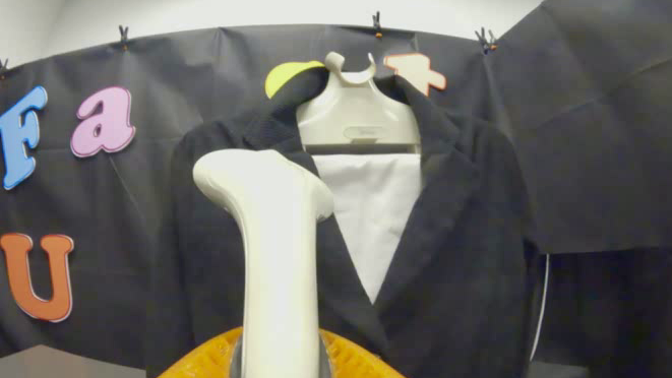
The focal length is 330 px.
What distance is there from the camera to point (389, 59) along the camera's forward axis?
2.940ft

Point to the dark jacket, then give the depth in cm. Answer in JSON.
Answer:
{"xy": [439, 274], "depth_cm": 28.5}

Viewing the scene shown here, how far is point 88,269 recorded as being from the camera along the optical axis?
2.076 feet

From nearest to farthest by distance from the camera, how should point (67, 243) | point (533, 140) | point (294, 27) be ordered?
point (67, 243) < point (533, 140) < point (294, 27)

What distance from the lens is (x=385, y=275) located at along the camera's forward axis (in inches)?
11.29

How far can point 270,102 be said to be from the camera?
33.1cm

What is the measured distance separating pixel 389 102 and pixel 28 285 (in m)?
1.024

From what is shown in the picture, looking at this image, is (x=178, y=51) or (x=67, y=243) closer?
(x=67, y=243)

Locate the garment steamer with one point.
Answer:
(278, 307)

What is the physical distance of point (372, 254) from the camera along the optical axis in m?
0.297

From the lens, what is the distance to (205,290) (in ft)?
0.856

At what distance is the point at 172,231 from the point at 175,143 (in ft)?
1.777

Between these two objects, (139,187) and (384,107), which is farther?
(139,187)

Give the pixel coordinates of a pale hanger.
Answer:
(358, 113)

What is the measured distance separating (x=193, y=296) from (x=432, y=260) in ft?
0.719

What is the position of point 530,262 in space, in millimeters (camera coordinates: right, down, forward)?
(220, 89, 309)

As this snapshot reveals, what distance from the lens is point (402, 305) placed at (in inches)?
10.72

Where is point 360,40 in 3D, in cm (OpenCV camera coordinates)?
(9.1, -52.1, 90.6)

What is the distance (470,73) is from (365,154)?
0.841 m

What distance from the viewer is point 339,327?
25.7 cm
